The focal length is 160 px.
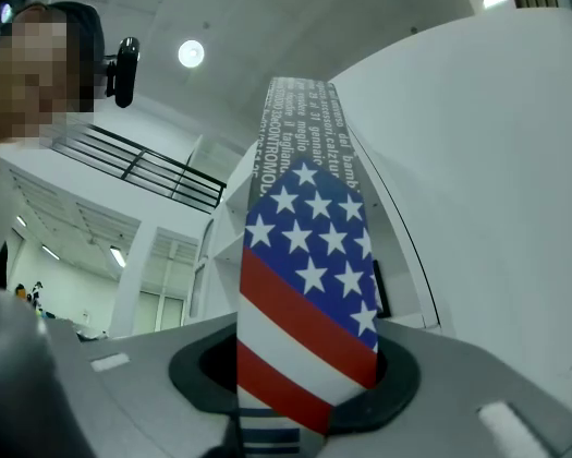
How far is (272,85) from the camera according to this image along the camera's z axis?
0.114m

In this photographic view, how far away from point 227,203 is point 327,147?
86.2cm

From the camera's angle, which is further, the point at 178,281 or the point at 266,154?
the point at 178,281

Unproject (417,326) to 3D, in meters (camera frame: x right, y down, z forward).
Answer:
(0.152, 0.115, 0.143)

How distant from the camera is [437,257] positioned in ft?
1.053

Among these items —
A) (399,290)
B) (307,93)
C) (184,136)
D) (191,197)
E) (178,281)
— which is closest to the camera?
(307,93)

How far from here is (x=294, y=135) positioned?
95 mm

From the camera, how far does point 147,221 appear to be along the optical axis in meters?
1.818

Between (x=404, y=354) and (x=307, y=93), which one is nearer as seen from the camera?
(x=404, y=354)

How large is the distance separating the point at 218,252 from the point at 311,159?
0.676 meters

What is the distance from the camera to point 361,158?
0.291m

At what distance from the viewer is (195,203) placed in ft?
8.601

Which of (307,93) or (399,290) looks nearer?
(307,93)

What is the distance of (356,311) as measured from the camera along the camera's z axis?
61 mm

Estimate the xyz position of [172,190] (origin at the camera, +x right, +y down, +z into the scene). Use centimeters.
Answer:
(-181.9, -60.7, 233.5)

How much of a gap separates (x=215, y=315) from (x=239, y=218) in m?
0.509

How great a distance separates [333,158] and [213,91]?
4.407 meters

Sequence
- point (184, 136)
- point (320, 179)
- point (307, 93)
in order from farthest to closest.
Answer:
point (184, 136) > point (307, 93) > point (320, 179)

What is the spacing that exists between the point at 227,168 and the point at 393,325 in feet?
13.343

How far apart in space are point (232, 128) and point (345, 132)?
4285 millimetres

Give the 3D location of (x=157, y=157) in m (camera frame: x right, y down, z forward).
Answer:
(-2.315, -1.255, 2.410)

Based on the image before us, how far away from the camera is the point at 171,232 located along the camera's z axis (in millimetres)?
2003

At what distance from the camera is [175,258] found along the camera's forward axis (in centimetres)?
286.7
